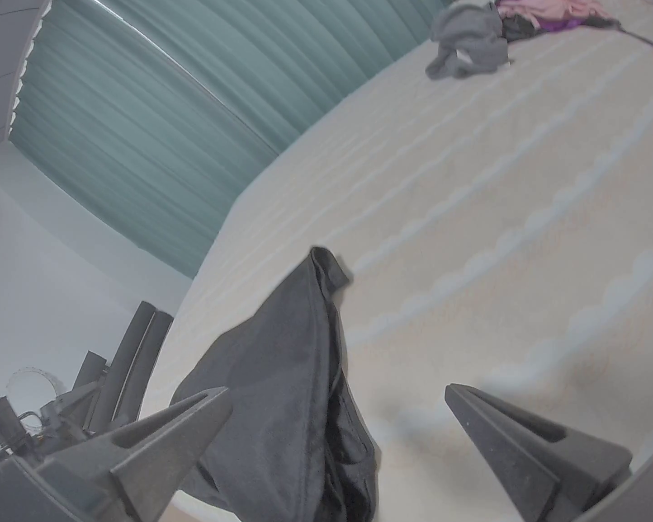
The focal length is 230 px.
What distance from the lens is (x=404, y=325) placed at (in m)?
0.163

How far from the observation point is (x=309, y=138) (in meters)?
0.979

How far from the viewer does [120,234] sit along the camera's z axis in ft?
6.128

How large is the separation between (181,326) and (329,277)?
0.594 meters

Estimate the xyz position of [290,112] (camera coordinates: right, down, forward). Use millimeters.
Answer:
(-240, -979, 1405)

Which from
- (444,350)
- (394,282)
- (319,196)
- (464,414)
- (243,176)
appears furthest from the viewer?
(243,176)

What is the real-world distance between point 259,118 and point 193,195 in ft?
2.748

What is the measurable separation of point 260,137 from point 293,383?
66.11 inches

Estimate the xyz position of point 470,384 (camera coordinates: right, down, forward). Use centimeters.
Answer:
(8.1, 6.9, 10.8)

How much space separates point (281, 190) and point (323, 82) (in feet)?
3.657

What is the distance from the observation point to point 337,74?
125.2cm

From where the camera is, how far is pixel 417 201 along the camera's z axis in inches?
9.14

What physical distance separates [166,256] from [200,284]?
1846mm

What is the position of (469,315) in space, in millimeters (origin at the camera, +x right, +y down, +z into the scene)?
(92, 34, 133)

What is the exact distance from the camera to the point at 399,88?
0.538 meters

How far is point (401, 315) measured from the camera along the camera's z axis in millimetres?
170

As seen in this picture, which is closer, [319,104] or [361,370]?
[361,370]

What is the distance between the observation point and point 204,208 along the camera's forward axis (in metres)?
1.835

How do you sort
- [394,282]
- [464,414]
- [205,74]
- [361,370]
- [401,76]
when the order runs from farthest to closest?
[205,74], [401,76], [394,282], [361,370], [464,414]

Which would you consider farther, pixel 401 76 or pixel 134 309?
pixel 134 309

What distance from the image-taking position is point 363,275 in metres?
0.226

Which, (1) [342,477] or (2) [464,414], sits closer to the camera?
(2) [464,414]

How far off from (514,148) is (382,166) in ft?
0.595
